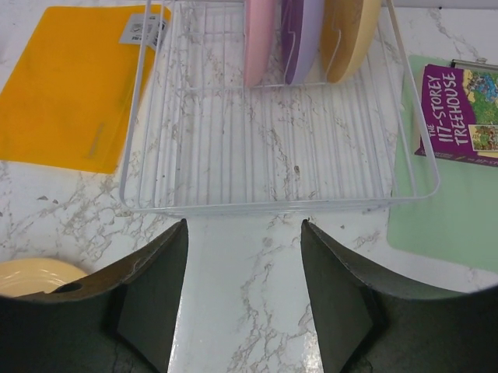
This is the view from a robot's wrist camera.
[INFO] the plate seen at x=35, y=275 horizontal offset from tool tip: left: 0.265 m
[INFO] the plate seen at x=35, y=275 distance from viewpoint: 0.380 m
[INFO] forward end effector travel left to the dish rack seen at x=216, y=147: 0.248 m
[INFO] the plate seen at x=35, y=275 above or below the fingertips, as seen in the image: below
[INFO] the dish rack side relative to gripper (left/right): left
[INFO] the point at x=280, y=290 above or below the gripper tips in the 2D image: below
